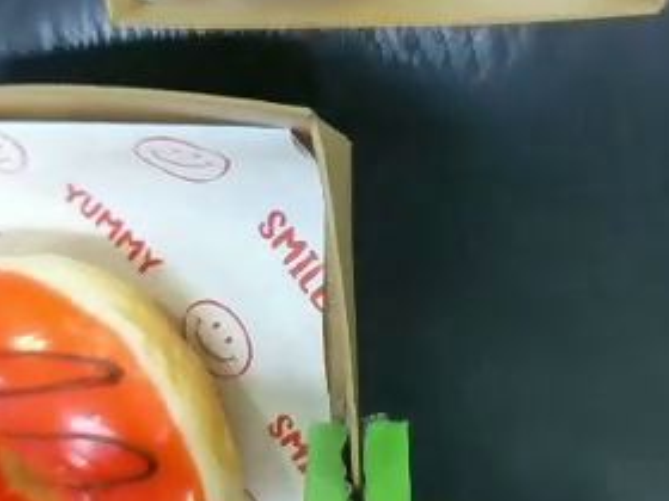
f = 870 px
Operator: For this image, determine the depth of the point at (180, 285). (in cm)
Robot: 16.3 cm.
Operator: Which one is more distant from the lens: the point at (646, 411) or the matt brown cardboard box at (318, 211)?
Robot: The point at (646, 411).
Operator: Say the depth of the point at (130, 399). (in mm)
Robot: 158 mm.
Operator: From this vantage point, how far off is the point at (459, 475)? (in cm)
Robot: 26.3 cm.
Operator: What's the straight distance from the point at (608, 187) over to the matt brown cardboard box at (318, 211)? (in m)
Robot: 0.114 m.
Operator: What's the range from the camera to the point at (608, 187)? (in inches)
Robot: 9.3 in.
